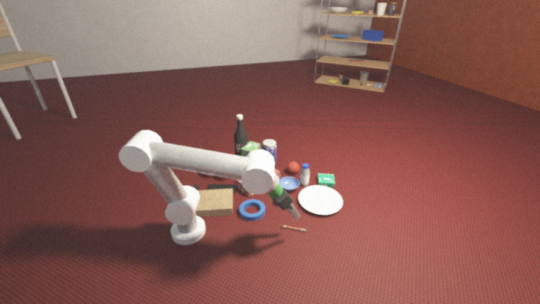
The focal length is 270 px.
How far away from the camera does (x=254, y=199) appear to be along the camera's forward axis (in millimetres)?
1270

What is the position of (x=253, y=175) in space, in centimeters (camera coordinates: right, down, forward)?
(-5.1, 7.3, 84.0)

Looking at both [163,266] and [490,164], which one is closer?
[163,266]

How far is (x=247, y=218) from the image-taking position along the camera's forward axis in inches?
46.60

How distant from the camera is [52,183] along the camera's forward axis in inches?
55.48

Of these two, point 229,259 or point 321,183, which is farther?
point 321,183

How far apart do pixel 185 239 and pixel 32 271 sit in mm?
533

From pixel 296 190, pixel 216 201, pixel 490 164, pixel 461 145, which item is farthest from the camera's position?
pixel 461 145

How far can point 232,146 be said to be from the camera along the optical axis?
5.740 ft

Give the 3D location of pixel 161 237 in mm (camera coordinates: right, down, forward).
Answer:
(-441, 348, 1104)

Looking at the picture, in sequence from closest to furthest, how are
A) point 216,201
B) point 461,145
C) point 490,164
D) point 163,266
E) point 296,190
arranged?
1. point 163,266
2. point 216,201
3. point 296,190
4. point 490,164
5. point 461,145

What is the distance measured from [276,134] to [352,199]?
0.76 m

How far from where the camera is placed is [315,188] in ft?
4.46

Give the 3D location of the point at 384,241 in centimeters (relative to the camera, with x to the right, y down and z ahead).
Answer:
(46.1, 36.0, 109.6)

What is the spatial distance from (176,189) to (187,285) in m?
0.33

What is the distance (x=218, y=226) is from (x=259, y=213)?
0.18 m

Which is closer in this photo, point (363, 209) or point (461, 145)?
point (363, 209)

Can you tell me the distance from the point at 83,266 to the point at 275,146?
97.6cm

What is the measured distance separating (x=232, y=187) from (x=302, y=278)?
1.911 feet

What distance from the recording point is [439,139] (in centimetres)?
185.3

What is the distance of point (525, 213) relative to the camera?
1.24 metres

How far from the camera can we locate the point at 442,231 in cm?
114.4

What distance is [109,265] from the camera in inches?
39.17
